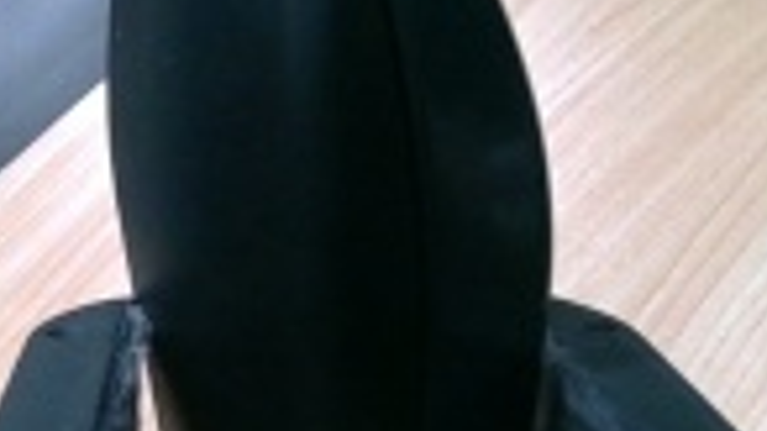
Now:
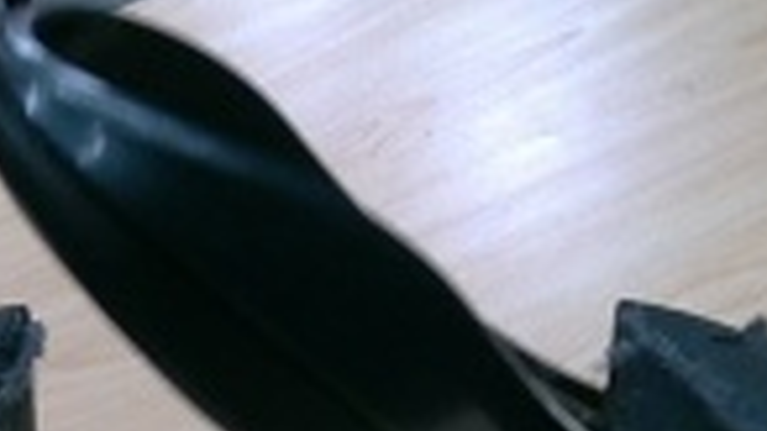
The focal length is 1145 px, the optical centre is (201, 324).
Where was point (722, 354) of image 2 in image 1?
on the gripper
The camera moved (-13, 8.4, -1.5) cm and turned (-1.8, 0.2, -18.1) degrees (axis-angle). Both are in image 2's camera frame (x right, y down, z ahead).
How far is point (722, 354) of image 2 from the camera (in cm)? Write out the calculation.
Match in image 1: it moves with the camera, so can't triangulate
Estimated depth ≈ 9.3 cm
